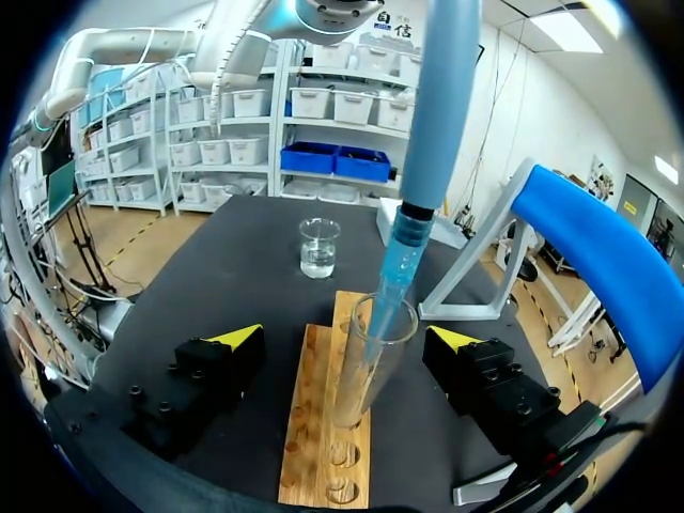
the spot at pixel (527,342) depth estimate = 28.7 centimeters
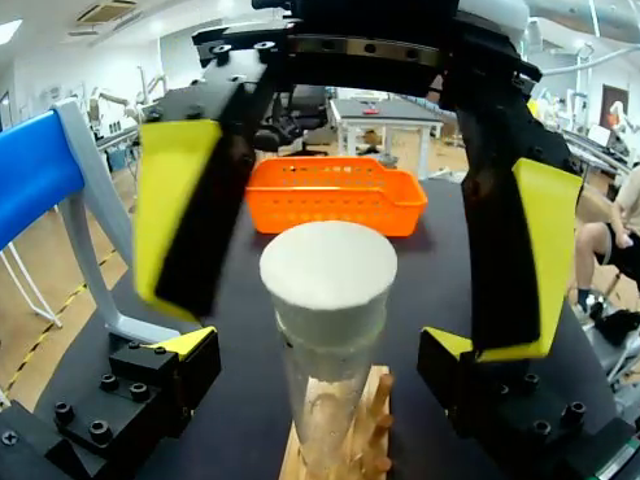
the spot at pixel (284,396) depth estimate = 22.7 centimeters
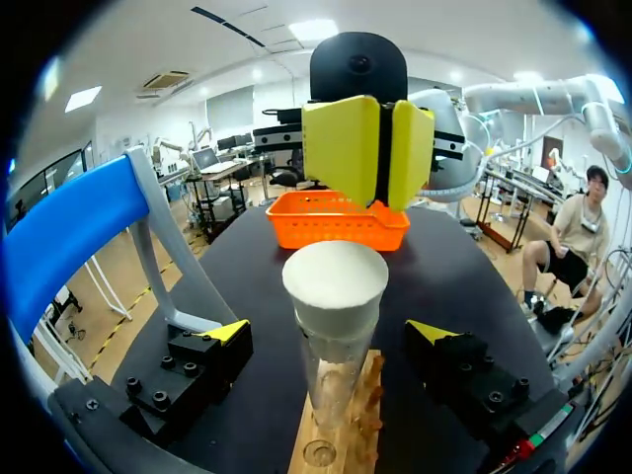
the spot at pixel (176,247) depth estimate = 17.3 centimeters
